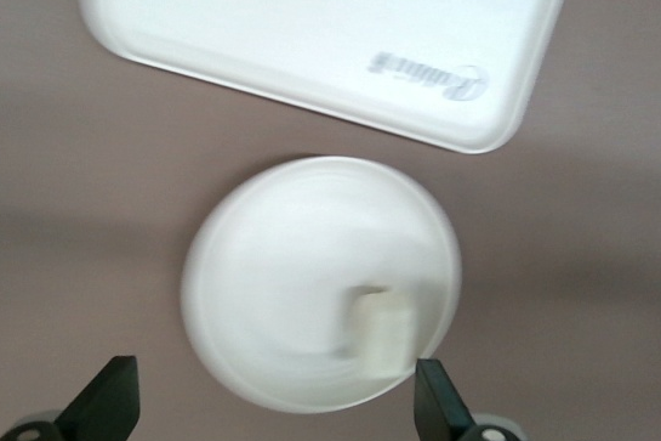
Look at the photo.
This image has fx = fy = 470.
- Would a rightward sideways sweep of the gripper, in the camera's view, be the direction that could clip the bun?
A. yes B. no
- A. yes
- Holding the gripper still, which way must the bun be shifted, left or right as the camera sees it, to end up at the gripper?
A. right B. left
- B. left
